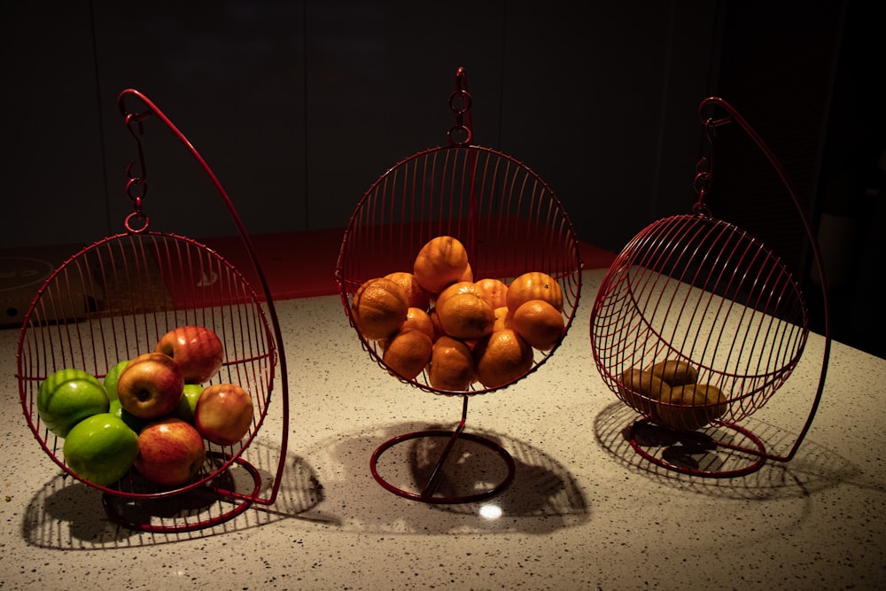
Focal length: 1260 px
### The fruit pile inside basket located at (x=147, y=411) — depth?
1.16 metres

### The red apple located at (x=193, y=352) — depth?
1.21 metres

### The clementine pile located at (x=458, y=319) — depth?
1.19 metres

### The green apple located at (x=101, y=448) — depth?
1.14 metres

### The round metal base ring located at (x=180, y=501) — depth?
1.23 metres

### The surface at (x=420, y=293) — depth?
1.28 metres

